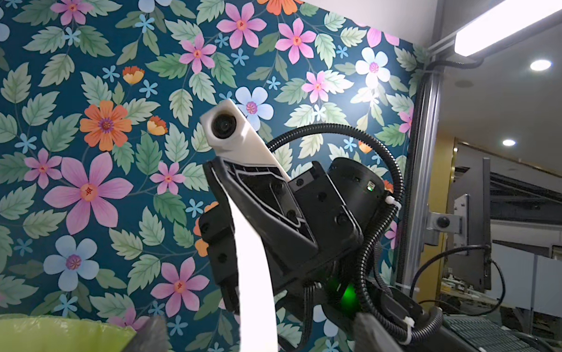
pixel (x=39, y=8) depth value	54.7cm
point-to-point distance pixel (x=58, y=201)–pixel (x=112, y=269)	14.9cm
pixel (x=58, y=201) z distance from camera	54.1cm
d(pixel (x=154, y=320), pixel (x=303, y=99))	62.7cm
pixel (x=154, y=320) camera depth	8.6cm
